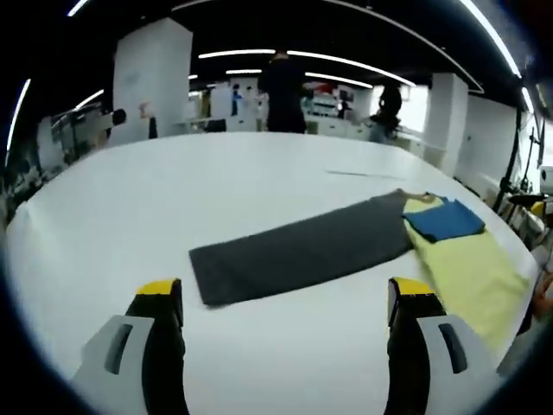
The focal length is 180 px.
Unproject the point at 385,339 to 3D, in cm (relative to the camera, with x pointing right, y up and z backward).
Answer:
(9.4, -12.6, -11.7)

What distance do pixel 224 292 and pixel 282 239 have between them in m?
0.106

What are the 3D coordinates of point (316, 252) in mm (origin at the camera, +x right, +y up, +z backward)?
(40, -59, -221)

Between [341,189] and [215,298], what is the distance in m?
0.335

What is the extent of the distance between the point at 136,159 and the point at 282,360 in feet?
2.725

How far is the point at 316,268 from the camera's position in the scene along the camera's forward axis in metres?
0.197

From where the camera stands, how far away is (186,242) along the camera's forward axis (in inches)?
8.48

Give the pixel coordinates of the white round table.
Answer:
(130, 207)

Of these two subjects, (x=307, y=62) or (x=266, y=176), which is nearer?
(x=266, y=176)

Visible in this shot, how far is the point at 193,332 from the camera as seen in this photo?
116 mm

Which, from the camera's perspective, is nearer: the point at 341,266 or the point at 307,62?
the point at 341,266

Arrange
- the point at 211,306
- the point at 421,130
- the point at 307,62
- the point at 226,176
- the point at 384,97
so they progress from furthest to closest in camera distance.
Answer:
the point at 307,62 > the point at 421,130 > the point at 384,97 > the point at 226,176 > the point at 211,306

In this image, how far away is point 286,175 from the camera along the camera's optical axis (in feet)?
1.447

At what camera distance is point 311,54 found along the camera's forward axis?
3.542 metres

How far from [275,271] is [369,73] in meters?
6.356

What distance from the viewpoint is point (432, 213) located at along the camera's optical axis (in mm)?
308

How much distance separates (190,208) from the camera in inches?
11.26

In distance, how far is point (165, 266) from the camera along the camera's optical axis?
17.5 centimetres
